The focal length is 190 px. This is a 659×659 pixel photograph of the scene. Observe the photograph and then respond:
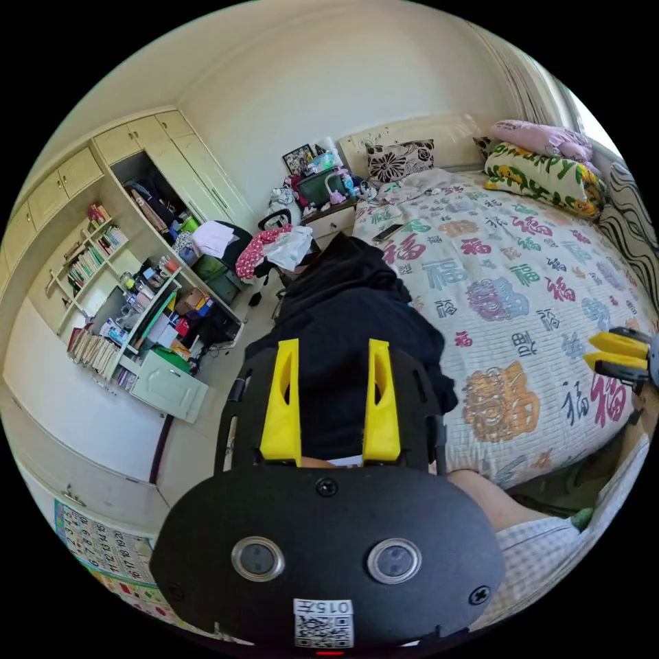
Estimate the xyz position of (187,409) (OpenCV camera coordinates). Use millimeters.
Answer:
(-1501, 748, 1582)

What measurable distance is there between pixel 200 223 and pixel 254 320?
1.385 meters

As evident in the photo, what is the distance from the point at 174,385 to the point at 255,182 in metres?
2.706

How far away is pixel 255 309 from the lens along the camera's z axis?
2.330 m

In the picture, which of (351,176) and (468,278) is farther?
(351,176)

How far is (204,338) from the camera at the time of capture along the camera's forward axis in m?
2.147

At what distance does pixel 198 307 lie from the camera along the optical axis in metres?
1.768

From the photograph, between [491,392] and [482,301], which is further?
[482,301]

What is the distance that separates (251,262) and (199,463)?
181.8cm

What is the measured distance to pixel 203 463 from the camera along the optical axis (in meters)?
1.271

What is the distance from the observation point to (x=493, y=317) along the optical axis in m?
0.441

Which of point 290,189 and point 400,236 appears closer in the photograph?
point 400,236

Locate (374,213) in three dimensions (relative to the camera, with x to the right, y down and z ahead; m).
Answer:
(0.313, -0.921, 1.254)

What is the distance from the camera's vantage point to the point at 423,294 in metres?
0.608

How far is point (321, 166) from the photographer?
150.3 cm

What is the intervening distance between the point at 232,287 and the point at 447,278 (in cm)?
262.1

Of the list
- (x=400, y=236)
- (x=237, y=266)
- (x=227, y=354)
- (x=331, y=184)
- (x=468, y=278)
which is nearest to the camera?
(x=468, y=278)

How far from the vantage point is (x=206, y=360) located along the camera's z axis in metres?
2.212

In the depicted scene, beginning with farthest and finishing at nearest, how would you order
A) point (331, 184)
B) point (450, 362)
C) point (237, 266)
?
point (331, 184) > point (237, 266) > point (450, 362)

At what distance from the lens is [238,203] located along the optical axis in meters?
2.161

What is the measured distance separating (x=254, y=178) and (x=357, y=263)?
111.84 inches

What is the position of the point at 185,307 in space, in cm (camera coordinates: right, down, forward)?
(-162.5, -32.2, 174.5)

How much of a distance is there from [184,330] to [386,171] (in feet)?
8.972
